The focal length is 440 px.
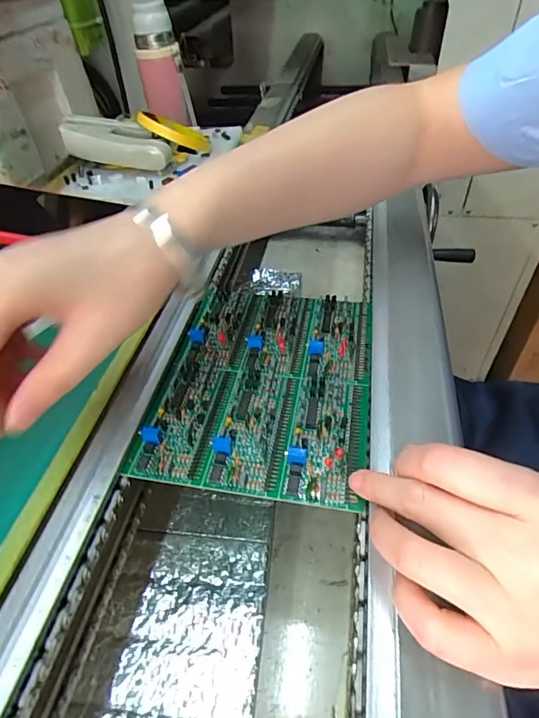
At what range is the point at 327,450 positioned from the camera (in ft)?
0.783

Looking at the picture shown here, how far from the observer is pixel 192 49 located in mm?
1114

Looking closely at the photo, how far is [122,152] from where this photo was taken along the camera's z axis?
45.1 centimetres

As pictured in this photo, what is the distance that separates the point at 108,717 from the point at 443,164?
38.7cm

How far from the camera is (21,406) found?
0.627ft

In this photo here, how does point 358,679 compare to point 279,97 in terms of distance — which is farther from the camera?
point 279,97

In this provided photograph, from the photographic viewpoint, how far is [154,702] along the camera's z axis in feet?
0.793

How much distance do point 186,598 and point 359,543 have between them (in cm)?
13.5

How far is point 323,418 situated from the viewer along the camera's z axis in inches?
9.99

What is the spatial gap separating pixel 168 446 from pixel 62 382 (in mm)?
74

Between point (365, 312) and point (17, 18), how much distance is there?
520 millimetres

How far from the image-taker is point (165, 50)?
1.926ft

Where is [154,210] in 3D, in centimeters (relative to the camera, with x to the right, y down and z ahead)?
(-5.4, -7.0, 20.7)

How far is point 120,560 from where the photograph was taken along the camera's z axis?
238 mm

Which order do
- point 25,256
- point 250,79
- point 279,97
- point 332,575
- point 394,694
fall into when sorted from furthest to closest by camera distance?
point 250,79 > point 279,97 > point 332,575 > point 25,256 > point 394,694

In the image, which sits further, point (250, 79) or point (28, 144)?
point (250, 79)

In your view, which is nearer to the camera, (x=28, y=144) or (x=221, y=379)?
(x=221, y=379)

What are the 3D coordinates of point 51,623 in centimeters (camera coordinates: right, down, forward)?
(-9.2, 11.2, 18.7)

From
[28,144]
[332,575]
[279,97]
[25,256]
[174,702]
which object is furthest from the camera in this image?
[279,97]

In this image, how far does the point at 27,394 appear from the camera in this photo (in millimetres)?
191

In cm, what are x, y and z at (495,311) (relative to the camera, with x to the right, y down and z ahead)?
(52.2, -10.9, 102.0)

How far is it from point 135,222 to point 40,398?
9.0cm

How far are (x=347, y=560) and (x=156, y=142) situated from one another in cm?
42.3
